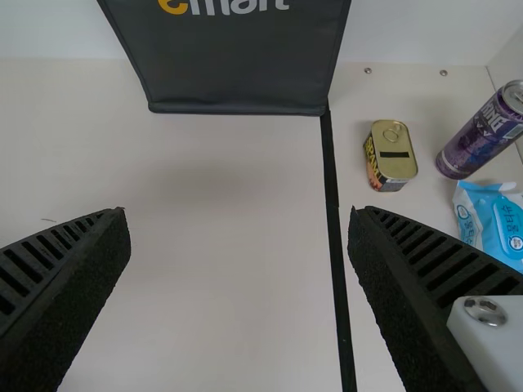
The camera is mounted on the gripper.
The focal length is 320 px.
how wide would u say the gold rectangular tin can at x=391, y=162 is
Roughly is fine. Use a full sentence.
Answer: To fit around the gold rectangular tin can at x=391, y=162, the fingers should spread 64 mm.
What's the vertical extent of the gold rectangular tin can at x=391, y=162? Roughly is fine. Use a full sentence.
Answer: In this pose, the height of the gold rectangular tin can at x=391, y=162 is 47 mm.
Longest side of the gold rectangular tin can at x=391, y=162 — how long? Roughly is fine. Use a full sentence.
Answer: The longest visible dimension of the gold rectangular tin can at x=391, y=162 is 109 mm.
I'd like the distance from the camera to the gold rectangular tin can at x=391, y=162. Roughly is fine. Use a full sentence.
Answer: The depth at the gold rectangular tin can at x=391, y=162 is 450 mm.
